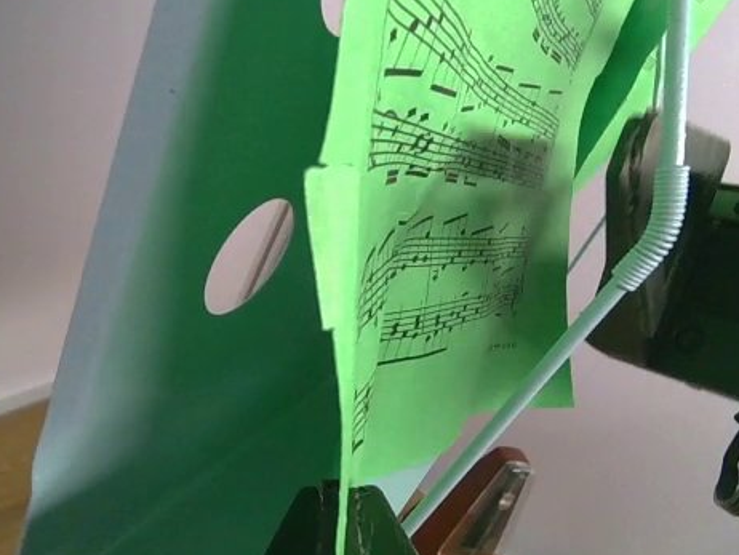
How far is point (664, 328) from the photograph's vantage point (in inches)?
7.13

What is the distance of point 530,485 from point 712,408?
24.2 cm

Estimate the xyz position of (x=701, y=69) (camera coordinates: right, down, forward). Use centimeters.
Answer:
(34.7, -21.8, 67.8)

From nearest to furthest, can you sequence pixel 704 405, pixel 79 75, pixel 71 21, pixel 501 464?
pixel 71 21
pixel 79 75
pixel 501 464
pixel 704 405

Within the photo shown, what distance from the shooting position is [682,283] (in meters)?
0.18

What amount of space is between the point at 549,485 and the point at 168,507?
81.2 centimetres

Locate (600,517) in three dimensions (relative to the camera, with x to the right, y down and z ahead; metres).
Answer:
(0.302, 0.314, 0.822)

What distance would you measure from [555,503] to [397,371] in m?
0.79

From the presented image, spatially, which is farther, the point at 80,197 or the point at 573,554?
the point at 573,554

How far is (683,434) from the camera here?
30.02 inches

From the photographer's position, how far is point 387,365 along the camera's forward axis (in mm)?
144

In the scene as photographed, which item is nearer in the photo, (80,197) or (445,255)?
(445,255)

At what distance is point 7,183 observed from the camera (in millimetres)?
532

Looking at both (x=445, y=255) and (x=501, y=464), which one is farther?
(x=501, y=464)

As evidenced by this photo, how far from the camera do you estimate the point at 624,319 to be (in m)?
0.17

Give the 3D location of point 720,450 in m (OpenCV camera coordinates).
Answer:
(0.413, 0.204, 0.748)

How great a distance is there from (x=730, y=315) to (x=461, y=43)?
114mm

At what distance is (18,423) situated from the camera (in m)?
0.66

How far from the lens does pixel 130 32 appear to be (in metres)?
0.55

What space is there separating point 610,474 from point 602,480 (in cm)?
1.5

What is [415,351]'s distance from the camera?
0.506 feet

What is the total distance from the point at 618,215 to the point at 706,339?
6.6cm

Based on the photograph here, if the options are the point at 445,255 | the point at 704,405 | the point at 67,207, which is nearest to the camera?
the point at 445,255
